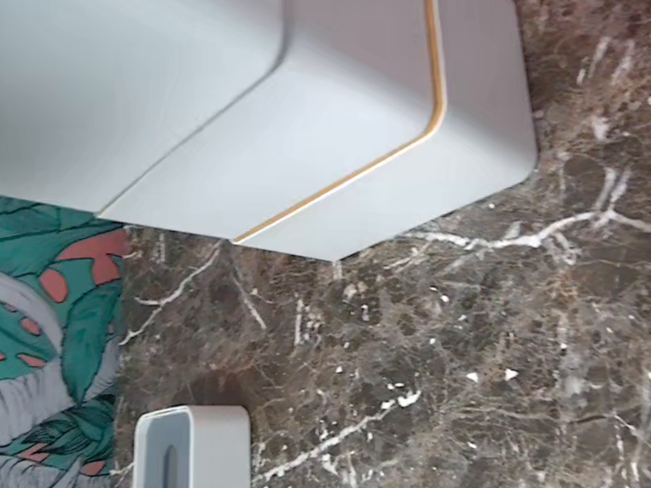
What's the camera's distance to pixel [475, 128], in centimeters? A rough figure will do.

30 centimeters

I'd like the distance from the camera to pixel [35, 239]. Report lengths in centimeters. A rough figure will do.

85 centimeters

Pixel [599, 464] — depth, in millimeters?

287 millimeters

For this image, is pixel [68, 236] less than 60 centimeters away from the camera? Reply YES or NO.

NO

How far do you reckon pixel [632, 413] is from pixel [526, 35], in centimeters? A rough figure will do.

23 centimeters

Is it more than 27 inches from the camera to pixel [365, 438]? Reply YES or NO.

NO

